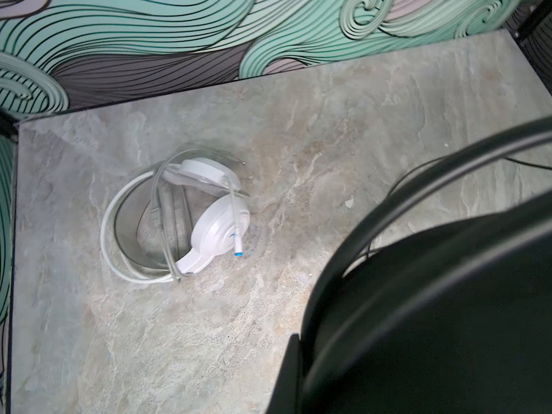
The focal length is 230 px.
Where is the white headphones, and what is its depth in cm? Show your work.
Location: (222, 225)
Opposite edges: (101, 247), (242, 191)
Apparent size = sqrt((242 - 101)^2 + (247 - 191)^2) = 152 px
Actual size ≈ 22.9 cm
Depth = focal length * actual size / apparent size = 230 * 22.9 / 152 = 34.7 cm
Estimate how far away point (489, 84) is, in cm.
54.7
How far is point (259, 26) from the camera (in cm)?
44.2
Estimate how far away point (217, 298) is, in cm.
37.8
